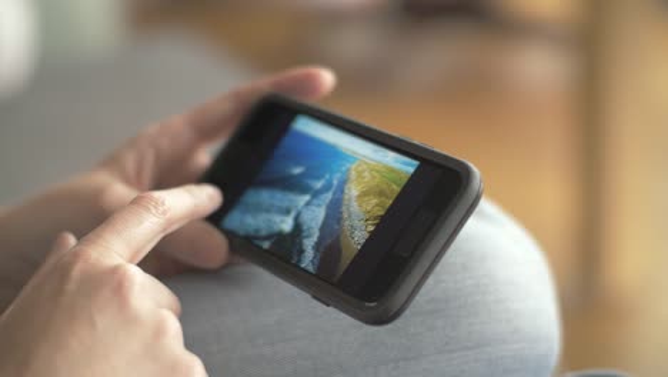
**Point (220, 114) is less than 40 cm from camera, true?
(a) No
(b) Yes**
a

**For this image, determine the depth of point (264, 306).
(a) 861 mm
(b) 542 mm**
b

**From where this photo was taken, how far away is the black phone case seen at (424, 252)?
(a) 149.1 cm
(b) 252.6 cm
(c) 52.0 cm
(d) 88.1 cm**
c

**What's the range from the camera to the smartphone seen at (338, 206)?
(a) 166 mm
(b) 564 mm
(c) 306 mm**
b

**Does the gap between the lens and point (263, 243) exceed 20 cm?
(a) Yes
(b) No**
a

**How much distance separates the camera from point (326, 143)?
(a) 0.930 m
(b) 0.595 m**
b

